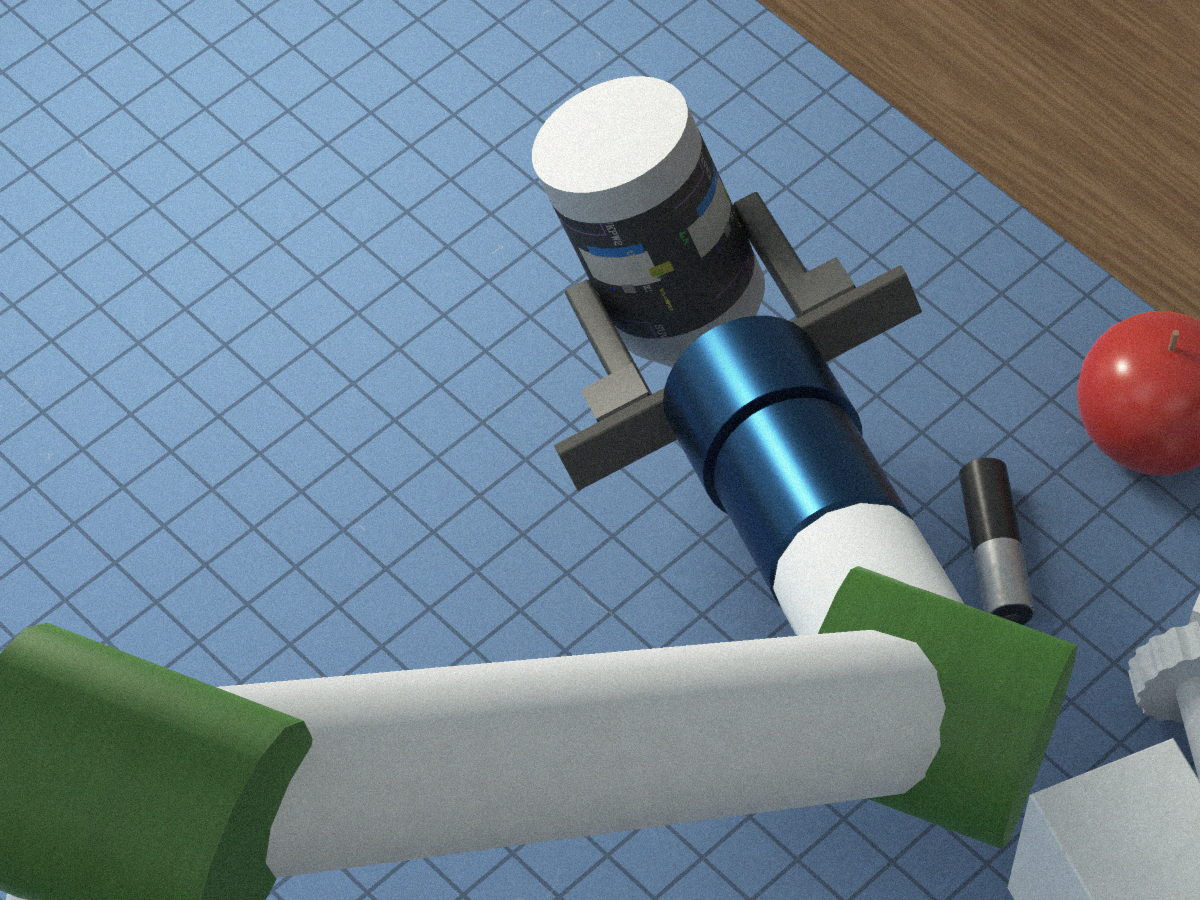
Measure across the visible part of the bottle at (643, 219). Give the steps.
Real span ≈ 5.6 cm
Edge pixels: (577, 253), (721, 181)
Apparent span = sqrt((721 - 577)^2 + (253 - 181)^2) = 161 px
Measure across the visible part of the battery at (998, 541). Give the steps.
Real span ≈ 1.8 cm
Edge pixels: (972, 547), (1020, 537)
Apparent span = sqrt((1020 - 972)^2 + (547 - 537)^2) = 49 px
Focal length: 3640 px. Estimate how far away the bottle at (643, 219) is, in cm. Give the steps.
Depth = focal length * real span / apparent span = 3640 * 5.6 / 161 = 126.6 cm
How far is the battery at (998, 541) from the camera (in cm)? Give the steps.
Depth = focal length * real span / apparent span = 3640 * 1.8 / 49 = 133.7 cm
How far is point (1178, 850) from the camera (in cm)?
121.5
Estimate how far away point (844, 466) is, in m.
1.173
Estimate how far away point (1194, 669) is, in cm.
129.1
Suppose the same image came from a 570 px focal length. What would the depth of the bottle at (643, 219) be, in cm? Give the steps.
Depth = focal length * real span / apparent span = 570 * 5.6 / 161 = 19.8 cm
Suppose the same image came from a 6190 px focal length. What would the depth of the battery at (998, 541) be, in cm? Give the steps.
Depth = focal length * real span / apparent span = 6190 * 1.8 / 49 = 227.4 cm
